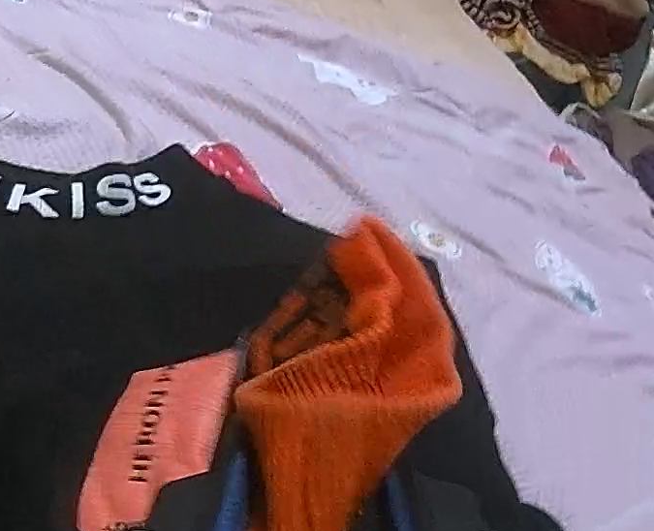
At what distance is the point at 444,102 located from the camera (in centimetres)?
59.9

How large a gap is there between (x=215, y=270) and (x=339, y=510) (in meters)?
0.175

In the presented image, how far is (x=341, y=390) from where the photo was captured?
10.2 centimetres

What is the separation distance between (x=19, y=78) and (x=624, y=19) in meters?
1.921

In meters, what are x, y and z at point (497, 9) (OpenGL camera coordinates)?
(0.472, 0.711, -1.501)

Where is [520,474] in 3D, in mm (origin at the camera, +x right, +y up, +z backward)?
(97, -103, -274)

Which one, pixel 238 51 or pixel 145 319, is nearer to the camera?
pixel 145 319

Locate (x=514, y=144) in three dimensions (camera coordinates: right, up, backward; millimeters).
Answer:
(204, 132, -620)

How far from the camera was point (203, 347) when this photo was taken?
0.733ft

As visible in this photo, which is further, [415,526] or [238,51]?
[238,51]

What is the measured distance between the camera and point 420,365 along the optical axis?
0.105 meters

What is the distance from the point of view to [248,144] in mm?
366

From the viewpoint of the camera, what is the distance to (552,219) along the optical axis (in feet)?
1.757

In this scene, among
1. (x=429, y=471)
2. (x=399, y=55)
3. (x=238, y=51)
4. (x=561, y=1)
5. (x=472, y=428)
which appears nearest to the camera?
(x=429, y=471)

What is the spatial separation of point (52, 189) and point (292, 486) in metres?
0.199

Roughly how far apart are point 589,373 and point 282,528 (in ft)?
1.097

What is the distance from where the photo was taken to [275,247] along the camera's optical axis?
0.939 ft

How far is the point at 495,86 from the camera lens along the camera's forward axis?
0.704 meters

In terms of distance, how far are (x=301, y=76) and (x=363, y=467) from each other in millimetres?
425

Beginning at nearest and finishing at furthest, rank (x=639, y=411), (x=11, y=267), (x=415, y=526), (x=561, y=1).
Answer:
(x=415, y=526) → (x=11, y=267) → (x=639, y=411) → (x=561, y=1)

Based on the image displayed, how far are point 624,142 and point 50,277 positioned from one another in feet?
5.601

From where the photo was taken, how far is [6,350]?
0.178 meters

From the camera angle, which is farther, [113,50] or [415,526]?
[113,50]
